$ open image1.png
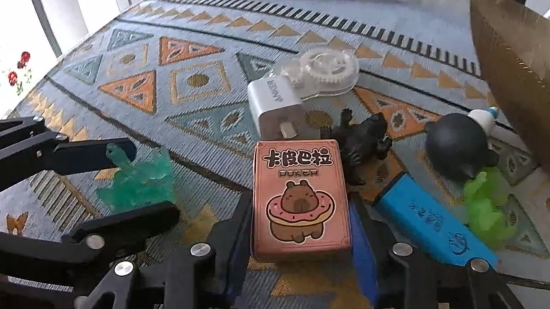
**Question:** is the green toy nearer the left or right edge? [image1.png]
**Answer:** Left.

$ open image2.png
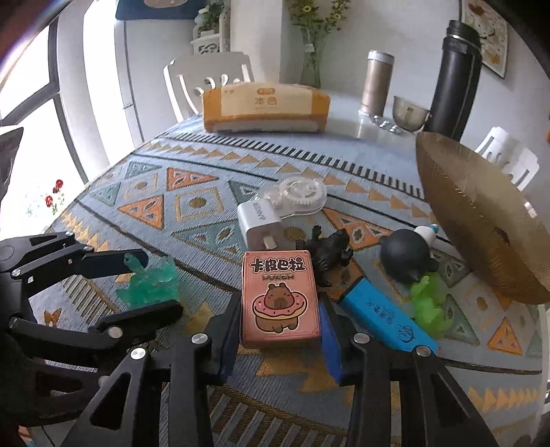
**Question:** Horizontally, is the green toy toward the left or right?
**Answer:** Left.

